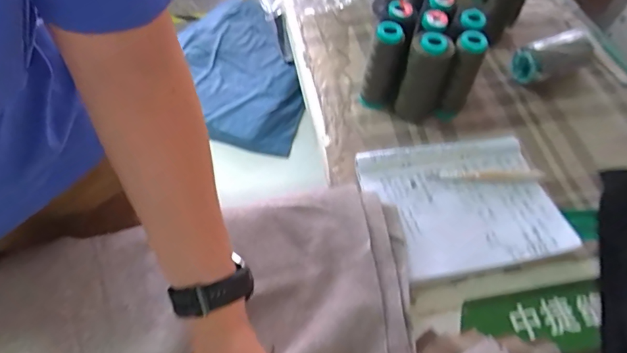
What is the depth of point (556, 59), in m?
0.60
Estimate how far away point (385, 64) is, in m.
0.52
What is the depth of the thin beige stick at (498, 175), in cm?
50.1
